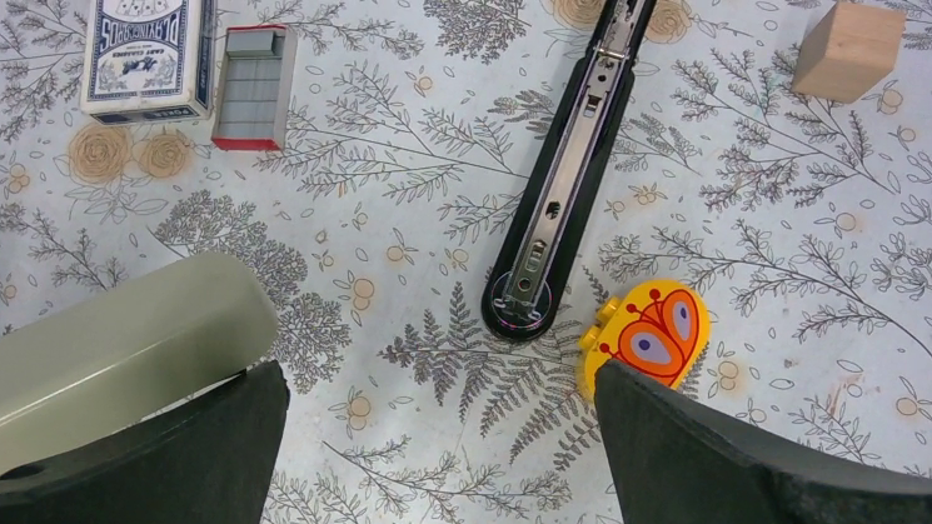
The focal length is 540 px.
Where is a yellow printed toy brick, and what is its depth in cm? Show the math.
Position in the image: (652, 330)
Opposite edges: (582, 347), (709, 326)
Span in the image = √((709 - 582)² + (347 - 326)²) = 129 px
Physical span ≈ 5.3 cm
Distance from the camera = focal length × physical span / span in the image = 540 × 5.3 / 129 = 22.2 cm
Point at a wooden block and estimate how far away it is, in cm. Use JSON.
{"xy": [851, 46], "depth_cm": 24.4}
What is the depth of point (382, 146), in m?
0.29
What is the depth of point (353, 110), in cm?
29.7
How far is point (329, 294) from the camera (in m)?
0.28
